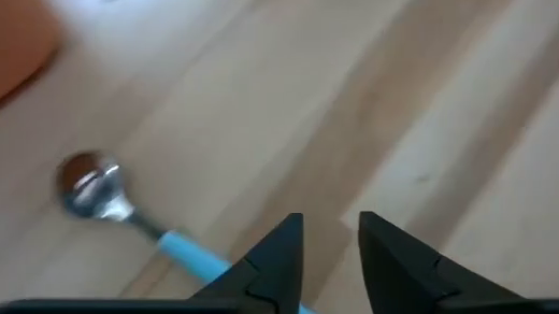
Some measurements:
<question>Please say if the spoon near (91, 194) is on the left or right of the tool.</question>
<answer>left</answer>
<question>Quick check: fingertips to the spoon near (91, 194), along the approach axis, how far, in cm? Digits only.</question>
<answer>5.3</answer>
